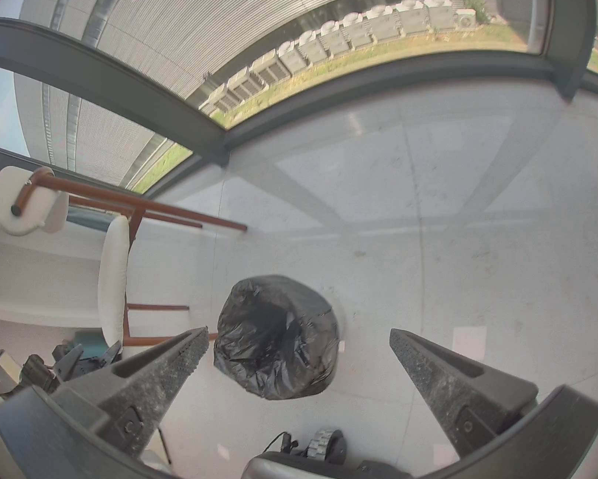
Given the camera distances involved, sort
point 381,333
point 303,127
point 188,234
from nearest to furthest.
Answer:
point 381,333
point 303,127
point 188,234

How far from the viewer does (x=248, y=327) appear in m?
0.381

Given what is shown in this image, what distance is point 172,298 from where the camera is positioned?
3.176 ft

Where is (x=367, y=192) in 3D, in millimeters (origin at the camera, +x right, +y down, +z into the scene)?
(194, -133, 518)

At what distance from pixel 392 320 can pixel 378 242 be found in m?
0.202

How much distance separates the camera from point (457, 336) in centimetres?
33.9

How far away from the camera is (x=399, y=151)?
18.90 inches

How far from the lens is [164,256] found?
110.7 cm

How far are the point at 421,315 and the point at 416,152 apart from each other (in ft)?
1.419

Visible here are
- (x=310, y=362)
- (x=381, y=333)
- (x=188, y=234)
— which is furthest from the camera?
(x=188, y=234)

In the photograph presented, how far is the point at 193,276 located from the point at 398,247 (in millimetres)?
908

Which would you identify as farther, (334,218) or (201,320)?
(201,320)

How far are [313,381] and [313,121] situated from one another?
30.91 inches

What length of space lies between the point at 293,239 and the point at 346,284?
0.734 ft

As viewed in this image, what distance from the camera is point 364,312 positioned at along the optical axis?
467mm

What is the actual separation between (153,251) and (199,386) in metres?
1.000

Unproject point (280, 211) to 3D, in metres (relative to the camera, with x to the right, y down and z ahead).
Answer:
(-0.066, -0.099, 0.666)

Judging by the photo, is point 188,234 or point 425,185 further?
point 188,234

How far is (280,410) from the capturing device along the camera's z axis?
20.38 inches

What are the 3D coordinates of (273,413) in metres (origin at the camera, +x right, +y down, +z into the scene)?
(-0.092, 0.612, 0.528)

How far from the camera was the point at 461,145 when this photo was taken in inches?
15.14

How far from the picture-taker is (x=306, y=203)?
2.026 ft

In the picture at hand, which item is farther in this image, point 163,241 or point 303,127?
point 163,241
